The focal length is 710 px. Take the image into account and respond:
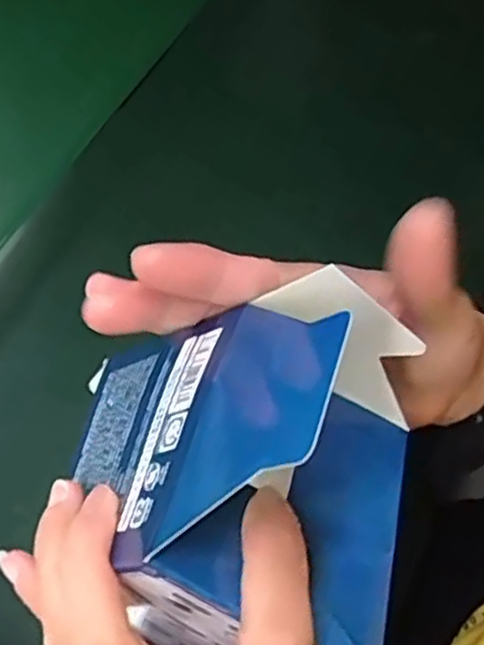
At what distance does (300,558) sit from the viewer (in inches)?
7.83

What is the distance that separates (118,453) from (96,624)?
2.33 inches

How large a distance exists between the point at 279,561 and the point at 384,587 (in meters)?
0.047

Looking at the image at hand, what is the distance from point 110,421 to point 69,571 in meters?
0.068

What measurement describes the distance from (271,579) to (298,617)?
1.1 cm

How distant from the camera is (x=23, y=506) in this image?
40.5cm

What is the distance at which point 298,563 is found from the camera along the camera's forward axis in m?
0.198

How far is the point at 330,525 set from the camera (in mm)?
226

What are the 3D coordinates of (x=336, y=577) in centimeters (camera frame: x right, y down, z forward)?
(2.8, 7.5, 21.8)

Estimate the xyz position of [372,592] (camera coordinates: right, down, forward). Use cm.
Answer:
(4.0, 8.1, 22.2)

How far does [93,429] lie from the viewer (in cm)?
26.7

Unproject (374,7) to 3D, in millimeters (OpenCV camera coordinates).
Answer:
(121, -287, 623)

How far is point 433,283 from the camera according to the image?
0.209 m

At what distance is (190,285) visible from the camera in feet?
0.703

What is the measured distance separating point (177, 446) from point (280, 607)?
5.0cm

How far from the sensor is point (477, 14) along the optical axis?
0.637m

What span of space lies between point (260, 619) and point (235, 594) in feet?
0.039

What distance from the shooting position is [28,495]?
0.406 metres
